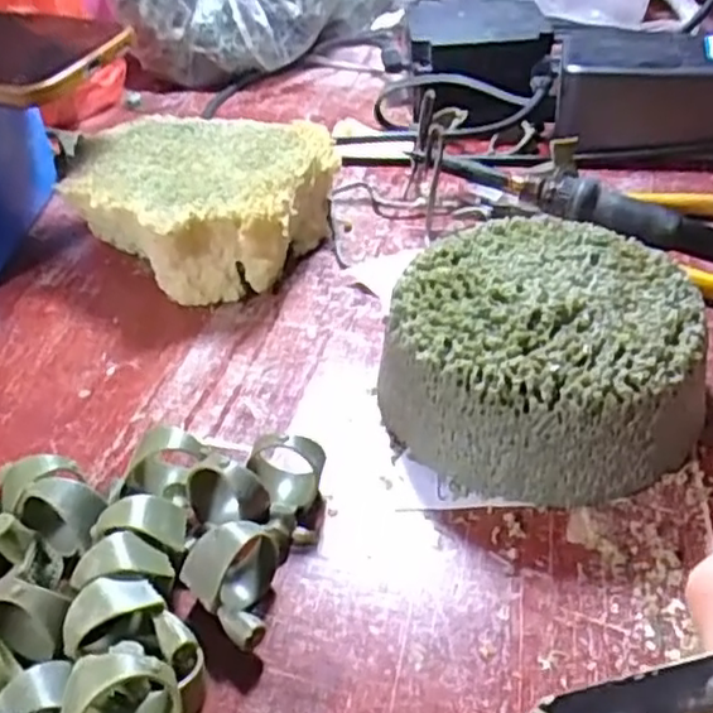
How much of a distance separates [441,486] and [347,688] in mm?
73

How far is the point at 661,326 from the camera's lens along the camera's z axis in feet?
0.830

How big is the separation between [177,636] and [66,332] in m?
0.170

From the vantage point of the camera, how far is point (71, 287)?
36.5 cm

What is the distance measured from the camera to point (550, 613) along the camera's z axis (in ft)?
0.742

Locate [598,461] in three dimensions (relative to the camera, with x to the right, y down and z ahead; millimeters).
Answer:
(73, 32, 246)

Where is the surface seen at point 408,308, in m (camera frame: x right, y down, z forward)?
(0.017, -0.016, 0.269)

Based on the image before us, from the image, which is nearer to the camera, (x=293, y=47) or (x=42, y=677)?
(x=42, y=677)

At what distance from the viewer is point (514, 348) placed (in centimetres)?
24.6

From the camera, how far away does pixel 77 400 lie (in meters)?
0.307

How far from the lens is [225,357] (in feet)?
1.053

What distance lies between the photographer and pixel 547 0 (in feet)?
1.660

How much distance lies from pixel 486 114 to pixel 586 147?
63 mm

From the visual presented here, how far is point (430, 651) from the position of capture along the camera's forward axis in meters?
0.220

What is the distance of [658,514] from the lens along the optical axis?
25.0 cm

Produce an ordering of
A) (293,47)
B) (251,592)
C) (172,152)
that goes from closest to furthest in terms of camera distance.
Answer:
(251,592), (172,152), (293,47)

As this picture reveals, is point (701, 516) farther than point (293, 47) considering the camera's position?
No

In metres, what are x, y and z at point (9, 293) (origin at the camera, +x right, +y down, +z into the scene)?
(-0.155, -0.028, 0.367)

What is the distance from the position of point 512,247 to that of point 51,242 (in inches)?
9.11

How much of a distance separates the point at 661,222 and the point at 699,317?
0.088 meters

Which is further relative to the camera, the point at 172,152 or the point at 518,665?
the point at 172,152

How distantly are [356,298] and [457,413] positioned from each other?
10.9cm

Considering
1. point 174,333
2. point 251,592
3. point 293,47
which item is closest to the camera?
point 251,592
